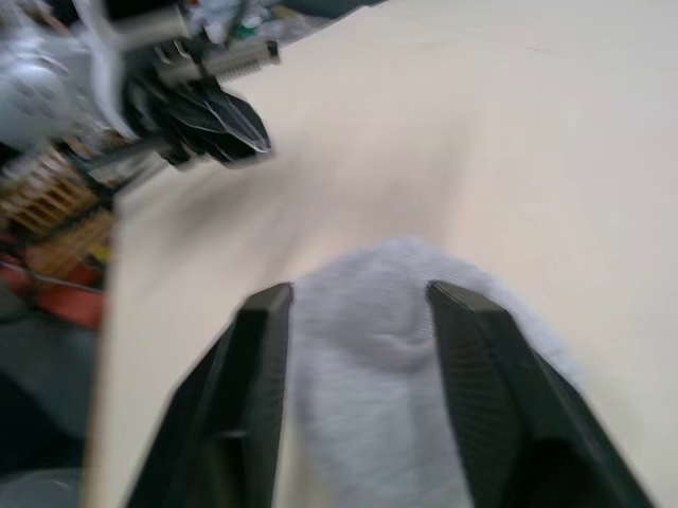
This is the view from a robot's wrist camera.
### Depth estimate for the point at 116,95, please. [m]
0.202 m

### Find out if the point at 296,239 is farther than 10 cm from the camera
yes

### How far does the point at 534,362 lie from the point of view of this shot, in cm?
6.5 cm

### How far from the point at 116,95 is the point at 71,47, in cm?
8.1 cm

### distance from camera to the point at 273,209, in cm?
27.6 cm

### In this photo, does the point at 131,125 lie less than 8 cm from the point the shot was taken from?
no

